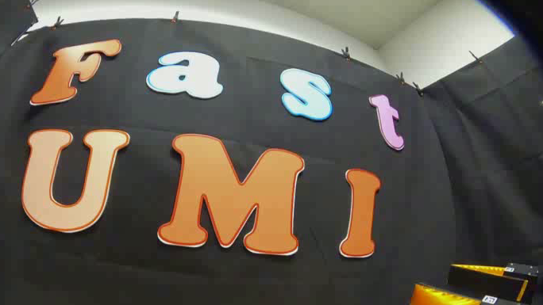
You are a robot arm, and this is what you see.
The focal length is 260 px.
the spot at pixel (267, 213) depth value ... 63.0 cm.
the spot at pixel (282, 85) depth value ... 81.8 cm.
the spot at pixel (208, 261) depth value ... 53.4 cm.
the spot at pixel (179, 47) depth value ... 76.8 cm.
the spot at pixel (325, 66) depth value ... 95.4 cm.
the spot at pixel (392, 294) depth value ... 68.6 cm.
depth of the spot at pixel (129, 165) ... 55.3 cm.
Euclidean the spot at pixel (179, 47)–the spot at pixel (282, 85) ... 36.9 cm.
